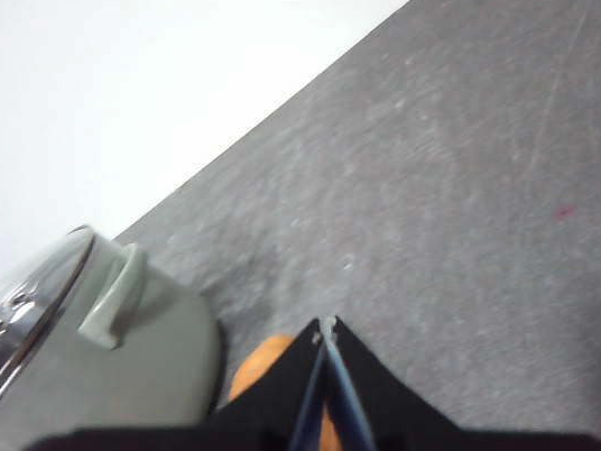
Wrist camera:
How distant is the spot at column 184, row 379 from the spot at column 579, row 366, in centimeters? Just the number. 24.2
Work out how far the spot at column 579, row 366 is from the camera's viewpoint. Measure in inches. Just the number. 8.1
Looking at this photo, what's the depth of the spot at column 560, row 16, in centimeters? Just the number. 39.0
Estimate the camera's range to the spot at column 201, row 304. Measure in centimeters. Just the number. 40.9
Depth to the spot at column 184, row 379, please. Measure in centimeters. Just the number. 34.4
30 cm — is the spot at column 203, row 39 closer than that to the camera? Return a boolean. false
